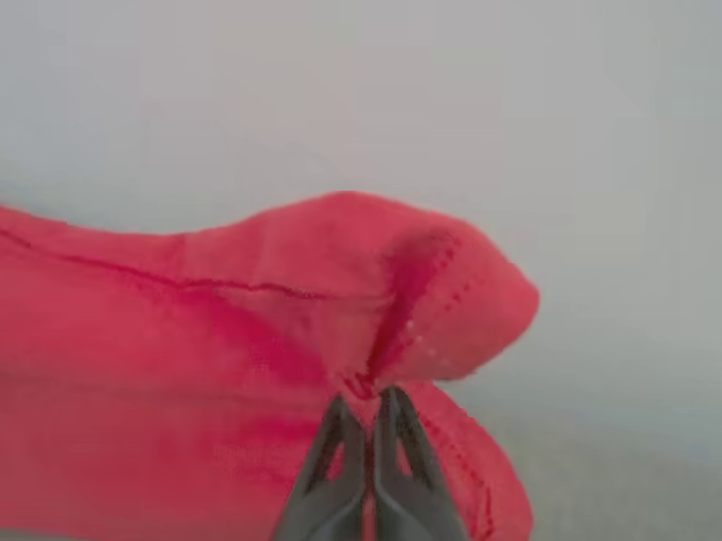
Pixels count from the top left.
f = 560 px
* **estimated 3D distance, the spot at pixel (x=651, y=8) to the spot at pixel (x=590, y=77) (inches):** 1.5
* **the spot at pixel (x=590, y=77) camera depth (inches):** 12.1
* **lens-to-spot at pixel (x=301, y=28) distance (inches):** 12.6
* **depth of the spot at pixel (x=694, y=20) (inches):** 11.2
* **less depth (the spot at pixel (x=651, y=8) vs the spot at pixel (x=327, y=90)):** spot at pixel (x=651, y=8)
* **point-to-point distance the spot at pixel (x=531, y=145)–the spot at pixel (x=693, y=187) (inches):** 3.5
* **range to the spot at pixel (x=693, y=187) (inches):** 12.3
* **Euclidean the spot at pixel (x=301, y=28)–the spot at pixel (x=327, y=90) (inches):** 1.3
